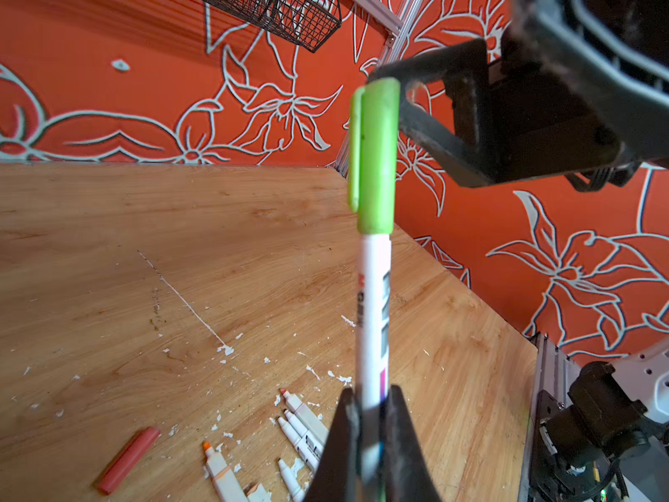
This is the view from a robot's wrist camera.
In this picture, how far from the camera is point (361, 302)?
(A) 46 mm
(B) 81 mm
(B)
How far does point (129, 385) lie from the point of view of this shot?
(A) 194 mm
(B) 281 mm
(B)
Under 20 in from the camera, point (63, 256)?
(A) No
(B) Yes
(B)
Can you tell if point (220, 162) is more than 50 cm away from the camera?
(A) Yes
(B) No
(A)
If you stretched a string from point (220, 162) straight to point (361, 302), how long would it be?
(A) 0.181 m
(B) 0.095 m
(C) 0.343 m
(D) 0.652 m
(D)
